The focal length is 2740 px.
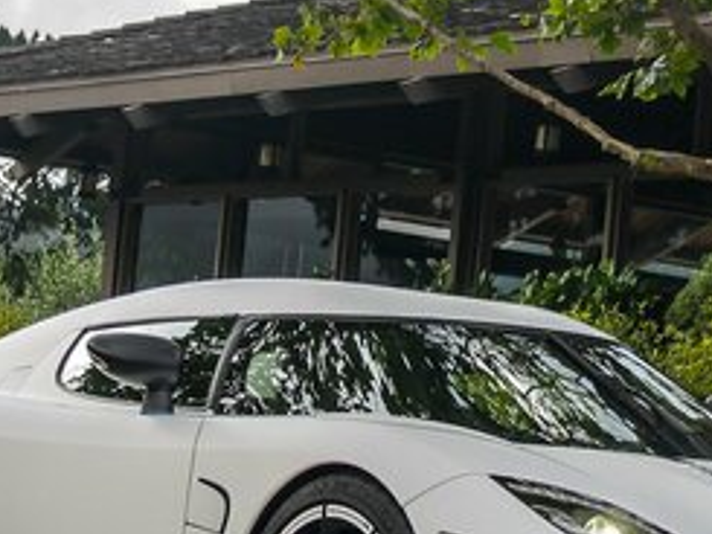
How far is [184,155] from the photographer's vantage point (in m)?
25.6

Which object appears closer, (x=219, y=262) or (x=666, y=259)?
(x=666, y=259)

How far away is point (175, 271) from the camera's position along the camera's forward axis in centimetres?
2567

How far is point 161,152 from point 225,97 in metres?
4.25

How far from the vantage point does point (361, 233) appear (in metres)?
23.1

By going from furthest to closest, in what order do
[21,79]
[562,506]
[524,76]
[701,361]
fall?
[21,79] > [524,76] > [701,361] > [562,506]

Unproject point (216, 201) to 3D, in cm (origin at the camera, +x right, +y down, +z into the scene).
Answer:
(-126, -59, 2492)

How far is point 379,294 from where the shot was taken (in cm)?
714

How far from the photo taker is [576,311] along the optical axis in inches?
710

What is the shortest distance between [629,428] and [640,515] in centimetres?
76

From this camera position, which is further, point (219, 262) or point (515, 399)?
point (219, 262)

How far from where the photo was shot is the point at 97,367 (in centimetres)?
737

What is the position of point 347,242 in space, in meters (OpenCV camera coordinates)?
(-0.07, -0.21, 23.09)

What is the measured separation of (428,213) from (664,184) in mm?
3026

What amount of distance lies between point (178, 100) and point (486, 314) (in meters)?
14.6

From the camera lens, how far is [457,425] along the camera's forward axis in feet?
21.5

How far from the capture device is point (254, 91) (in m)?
20.8

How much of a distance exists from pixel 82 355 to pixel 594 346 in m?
1.39

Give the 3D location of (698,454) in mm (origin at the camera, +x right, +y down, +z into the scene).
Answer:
(850, 465, 6766)

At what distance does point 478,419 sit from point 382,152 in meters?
16.3

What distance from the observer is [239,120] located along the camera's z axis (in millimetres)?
24380

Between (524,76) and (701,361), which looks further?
(524,76)

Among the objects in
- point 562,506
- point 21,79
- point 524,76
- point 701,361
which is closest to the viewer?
point 562,506
